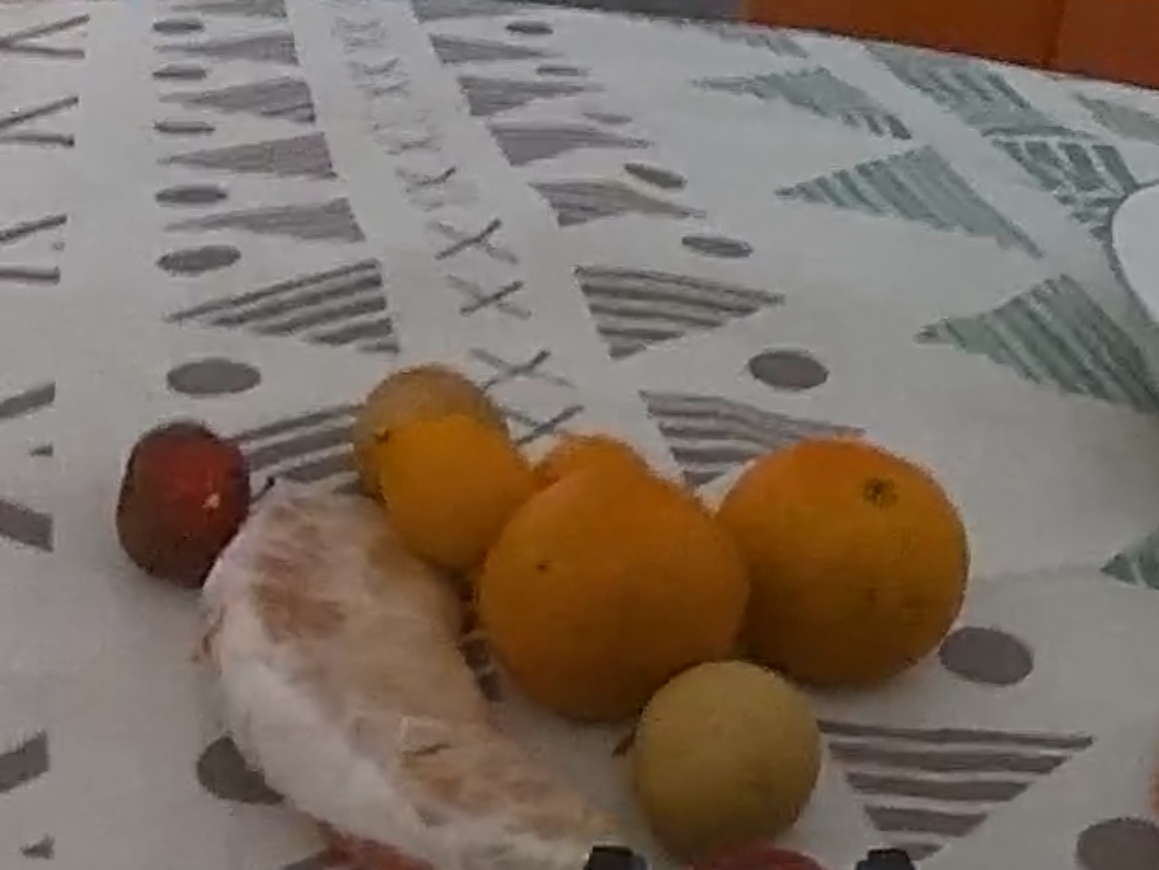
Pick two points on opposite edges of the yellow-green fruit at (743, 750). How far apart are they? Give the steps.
Physical size ≈ 2.6 cm
Endpoints: (635, 780), (818, 730)
Size in the image = sqrt((818 - 635)^2 + (780 - 730)^2) = 190 px
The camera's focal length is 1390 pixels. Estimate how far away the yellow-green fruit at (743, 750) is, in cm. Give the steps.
Distance = focal length * physical size / size in the image = 1390 * 2.6 / 190 = 19.0 cm
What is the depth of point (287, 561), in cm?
19.9
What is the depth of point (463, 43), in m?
0.446
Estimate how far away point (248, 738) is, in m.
0.176
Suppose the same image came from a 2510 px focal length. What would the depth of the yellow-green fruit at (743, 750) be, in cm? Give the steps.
Distance = focal length * physical size / size in the image = 2510 * 2.6 / 190 = 34.3 cm
